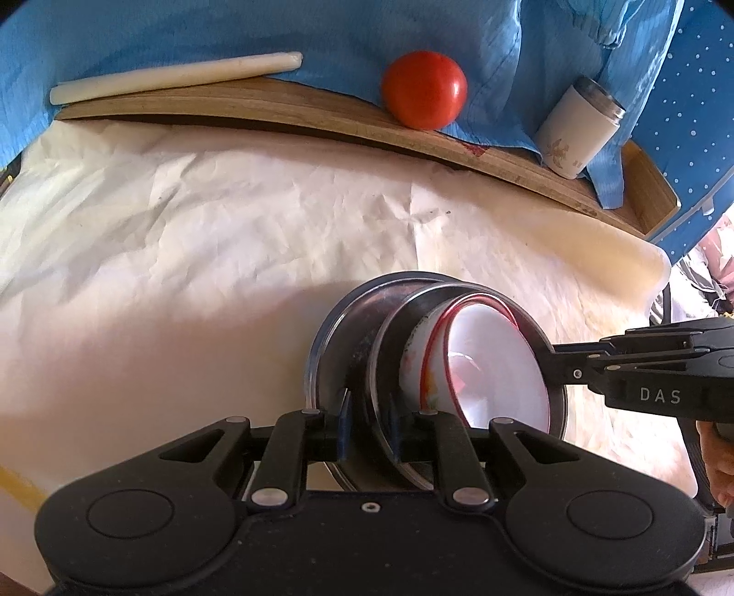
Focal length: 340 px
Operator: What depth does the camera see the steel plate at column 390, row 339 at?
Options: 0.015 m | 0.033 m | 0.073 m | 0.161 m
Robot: 0.161 m
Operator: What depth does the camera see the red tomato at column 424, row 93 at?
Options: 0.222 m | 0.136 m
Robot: 0.222 m
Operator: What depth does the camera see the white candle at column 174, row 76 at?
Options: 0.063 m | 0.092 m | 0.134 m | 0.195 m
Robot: 0.195 m
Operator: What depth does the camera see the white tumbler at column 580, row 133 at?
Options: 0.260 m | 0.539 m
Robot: 0.260 m
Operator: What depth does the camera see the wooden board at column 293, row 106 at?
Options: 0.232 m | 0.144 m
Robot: 0.232 m
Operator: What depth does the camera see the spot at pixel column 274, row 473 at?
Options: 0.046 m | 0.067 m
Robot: 0.067 m
